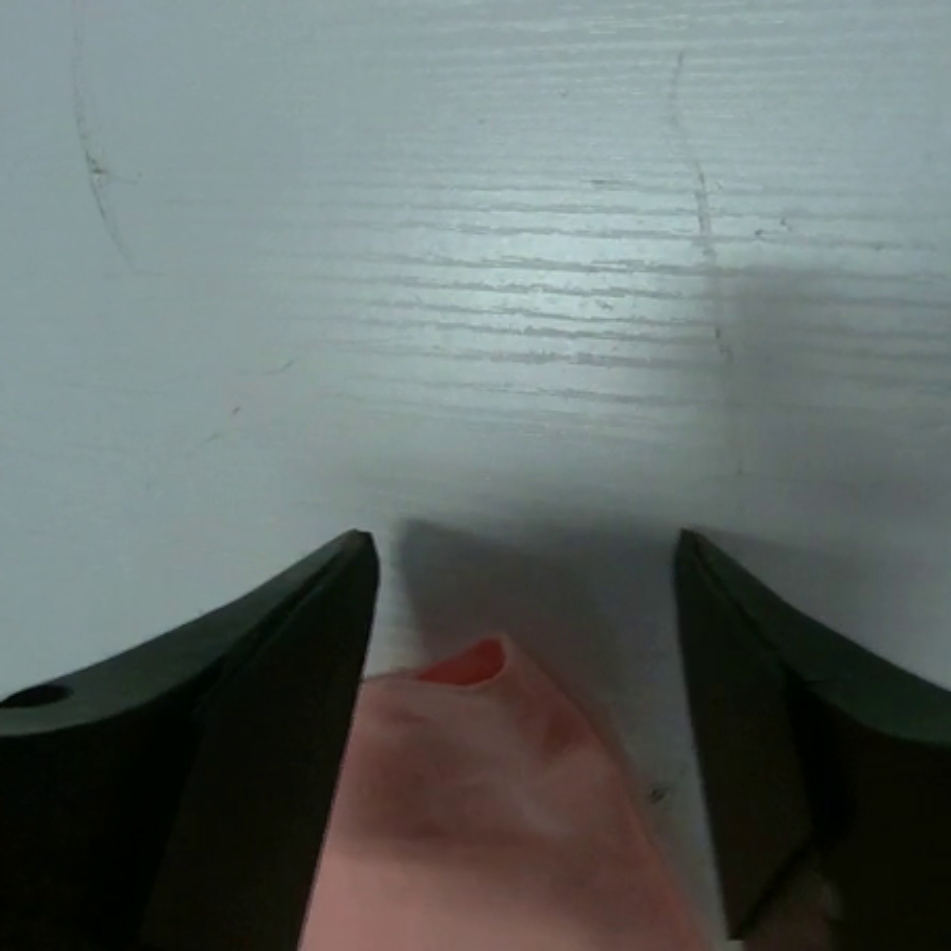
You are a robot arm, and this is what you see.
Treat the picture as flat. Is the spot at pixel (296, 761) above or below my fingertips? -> The spot at pixel (296, 761) appears below the fingertips in the picture.
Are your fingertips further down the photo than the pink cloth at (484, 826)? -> No.
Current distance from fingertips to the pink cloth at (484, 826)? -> 0.06 m in a straight line.
